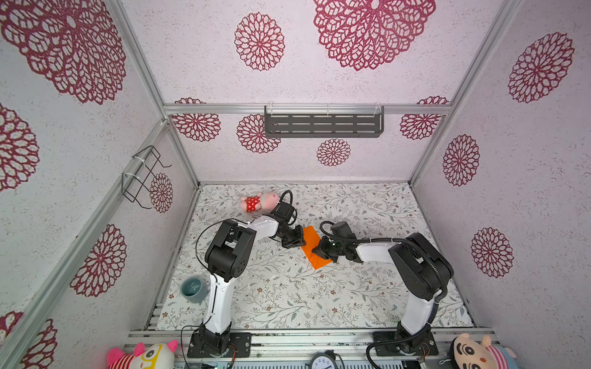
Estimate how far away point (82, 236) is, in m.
0.593
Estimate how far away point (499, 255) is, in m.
0.765
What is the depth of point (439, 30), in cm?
76.3
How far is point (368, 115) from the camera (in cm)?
98.7
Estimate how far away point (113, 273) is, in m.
0.715
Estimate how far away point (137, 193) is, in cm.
75.7
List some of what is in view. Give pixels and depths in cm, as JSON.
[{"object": "pink white plush toy", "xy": [159, 356], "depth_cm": 67.2}, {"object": "round gauge clock", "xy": [327, 360], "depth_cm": 70.3}, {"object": "boy face plush toy", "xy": [467, 352], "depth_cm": 66.8}]
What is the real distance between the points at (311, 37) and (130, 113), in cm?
66.7
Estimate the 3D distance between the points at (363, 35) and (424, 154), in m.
0.634
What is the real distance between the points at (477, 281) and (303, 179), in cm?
87.1
